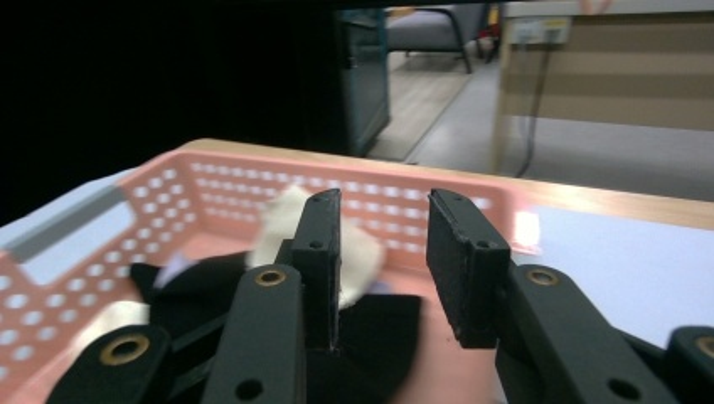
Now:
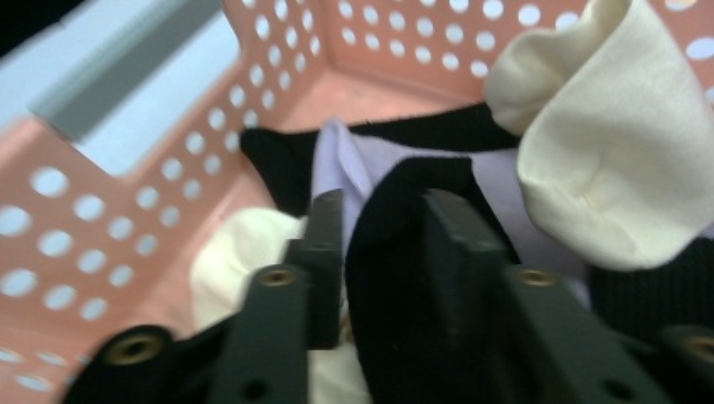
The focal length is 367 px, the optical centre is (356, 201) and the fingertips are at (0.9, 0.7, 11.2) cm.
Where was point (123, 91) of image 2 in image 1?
[55, 239]
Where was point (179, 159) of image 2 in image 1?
[82, 278]
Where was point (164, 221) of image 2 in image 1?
[63, 317]
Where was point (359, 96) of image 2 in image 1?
[216, 245]
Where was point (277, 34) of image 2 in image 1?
[160, 211]
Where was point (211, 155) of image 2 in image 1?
[105, 278]
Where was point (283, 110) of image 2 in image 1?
[164, 254]
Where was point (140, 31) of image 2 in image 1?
[72, 210]
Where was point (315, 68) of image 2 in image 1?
[190, 230]
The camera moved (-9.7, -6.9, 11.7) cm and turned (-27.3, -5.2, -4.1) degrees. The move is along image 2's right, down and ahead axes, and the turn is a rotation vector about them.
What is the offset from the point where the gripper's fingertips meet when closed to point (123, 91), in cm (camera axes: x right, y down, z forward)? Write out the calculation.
In image 1: (55, 239)
Lens distortion: small
Corrected for the turn = (55, 239) rotated by (27.3, 5.2, 4.1) degrees = (91, 39)
Parallax in y = 39 - 91 = -52 px
Pixels from centre = 39 - 201 = -162 px
Depth = (focal length * move down - pixels from centre * move ahead) / parallax = (367 * (-6.9) - (-162) * 11.7) / (-52) = (-2532.3 - (-1895.4)) / (-52) = -636.9 / (-52) = 12.2 cm
Right of the camera = (x - centre x) * depth / focal length = (123 - 356) * 12.2 / 367 = -7.7 cm
Down from the camera = (y - centre y) * depth / focal length = (91 - 201) * 12.2 / 367 = -3.7 cm
From the fingertips = (right, down, depth) - fingertips = (-7.7, -3.7, 12.2) - (0.9, 0.7, 11.2) = (-8.6, -4.4, 1.0) cm
Between the fingers? no
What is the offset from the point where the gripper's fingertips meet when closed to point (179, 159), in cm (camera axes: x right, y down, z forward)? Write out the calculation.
In image 1: (82, 278)
Lens distortion: small
Corrected for the turn = (82, 278) rotated by (27.3, 5.2, 4.1) degrees = (126, 82)
Parallax in y = 82 - 159 = -77 px
Pixels from centre = 82 - 201 = -119 px
Depth = (focal length * move down - pixels from centre * move ahead) / parallax = (367 * (-6.9) - (-119) * 11.7) / (-77) = (-2532.3 - (-1392.3)) / (-77) = -1140 / (-77) = 14.8 cm
Right of the camera = (x - centre x) * depth / focal length = (179 - 356) * 14.8 / 367 = -7.1 cm
Down from the camera = (y - centre y) * depth / focal length = (159 - 201) * 14.8 / 367 = -1.7 cm
From the fingertips = (right, down, depth) - fingertips = (-7.1, -1.7, 14.8) - (0.9, 0.7, 11.2) = (-8.0, -2.4, 3.6) cm
Between the fingers? no
